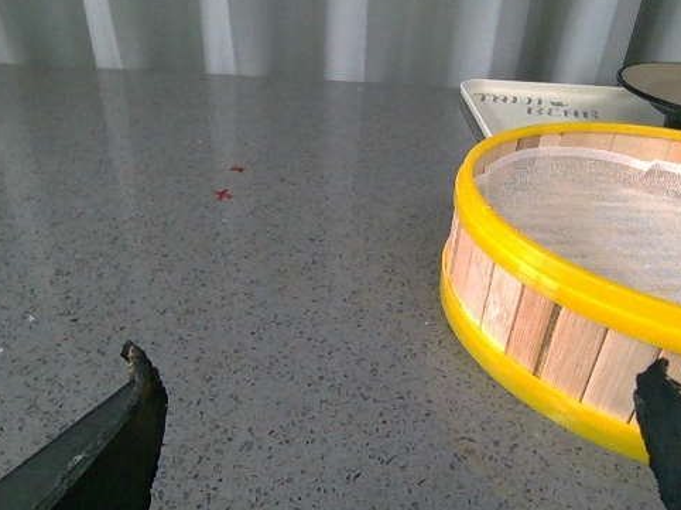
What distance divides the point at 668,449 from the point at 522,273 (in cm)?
13.3

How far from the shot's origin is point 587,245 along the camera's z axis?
302mm

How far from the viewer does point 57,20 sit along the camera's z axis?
692mm

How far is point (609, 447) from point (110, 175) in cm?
37.2

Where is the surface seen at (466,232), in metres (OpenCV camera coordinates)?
(0.057, -0.010, 0.254)

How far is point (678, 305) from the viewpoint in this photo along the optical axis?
187mm

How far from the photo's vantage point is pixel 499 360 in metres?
0.241

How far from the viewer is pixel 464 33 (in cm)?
68.7

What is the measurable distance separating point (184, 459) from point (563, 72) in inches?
26.52

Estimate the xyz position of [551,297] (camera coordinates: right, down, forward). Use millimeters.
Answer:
(79, 16, 210)

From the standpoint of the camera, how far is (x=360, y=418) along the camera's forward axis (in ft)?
0.741

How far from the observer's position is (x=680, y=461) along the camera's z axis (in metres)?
0.086

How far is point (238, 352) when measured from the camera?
0.258 meters

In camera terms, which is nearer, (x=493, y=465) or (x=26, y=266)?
(x=493, y=465)

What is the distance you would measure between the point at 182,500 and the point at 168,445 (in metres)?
0.026

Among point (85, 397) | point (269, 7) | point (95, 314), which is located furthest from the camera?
point (269, 7)

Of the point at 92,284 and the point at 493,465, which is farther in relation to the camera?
the point at 92,284

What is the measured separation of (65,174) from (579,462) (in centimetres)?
39.1

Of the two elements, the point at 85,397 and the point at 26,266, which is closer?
the point at 85,397

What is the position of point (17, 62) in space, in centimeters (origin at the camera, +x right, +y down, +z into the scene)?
(-40.4, -24.1, 71.1)

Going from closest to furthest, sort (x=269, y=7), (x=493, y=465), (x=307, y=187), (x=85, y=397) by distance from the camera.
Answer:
(x=493, y=465) < (x=85, y=397) < (x=307, y=187) < (x=269, y=7)

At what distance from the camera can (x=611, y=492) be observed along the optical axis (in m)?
0.200

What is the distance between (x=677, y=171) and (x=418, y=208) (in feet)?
0.547
